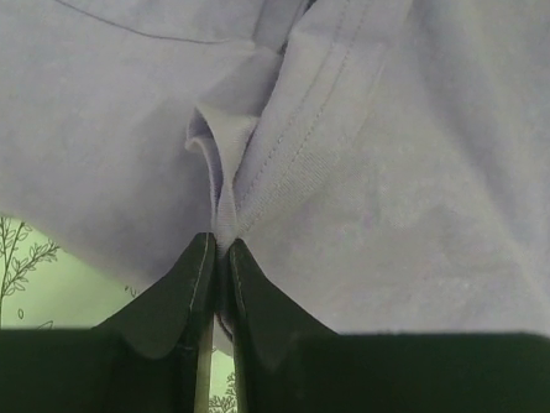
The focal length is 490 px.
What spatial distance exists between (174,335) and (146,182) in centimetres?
12.2

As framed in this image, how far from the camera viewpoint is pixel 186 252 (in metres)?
0.124

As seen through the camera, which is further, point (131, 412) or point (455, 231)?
point (455, 231)

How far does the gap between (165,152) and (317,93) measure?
6.7cm

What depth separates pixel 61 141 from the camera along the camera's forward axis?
0.182 m

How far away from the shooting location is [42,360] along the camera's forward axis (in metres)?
0.031

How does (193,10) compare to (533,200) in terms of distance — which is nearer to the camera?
(193,10)

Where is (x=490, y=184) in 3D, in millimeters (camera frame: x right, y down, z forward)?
(90, -9, 213)

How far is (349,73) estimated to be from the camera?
164 millimetres

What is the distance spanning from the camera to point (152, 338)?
0.236 feet

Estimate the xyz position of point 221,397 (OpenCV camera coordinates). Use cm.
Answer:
(-2.3, 8.1, 20.8)

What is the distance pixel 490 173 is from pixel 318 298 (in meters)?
0.090

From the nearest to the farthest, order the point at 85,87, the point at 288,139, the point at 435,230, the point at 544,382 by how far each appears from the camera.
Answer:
the point at 544,382
the point at 288,139
the point at 85,87
the point at 435,230

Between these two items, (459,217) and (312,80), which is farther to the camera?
(459,217)

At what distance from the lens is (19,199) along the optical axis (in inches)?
7.23

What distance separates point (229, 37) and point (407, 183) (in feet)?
0.305

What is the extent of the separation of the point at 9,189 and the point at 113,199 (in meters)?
0.042

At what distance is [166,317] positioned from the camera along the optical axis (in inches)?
3.27

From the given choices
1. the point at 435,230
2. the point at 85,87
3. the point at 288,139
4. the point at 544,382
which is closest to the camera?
the point at 544,382

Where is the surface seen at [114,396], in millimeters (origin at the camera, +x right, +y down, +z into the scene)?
(-14, 17, 43)

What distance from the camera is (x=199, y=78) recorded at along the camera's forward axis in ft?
0.621

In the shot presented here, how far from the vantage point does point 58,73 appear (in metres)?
0.183

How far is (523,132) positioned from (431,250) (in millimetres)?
64
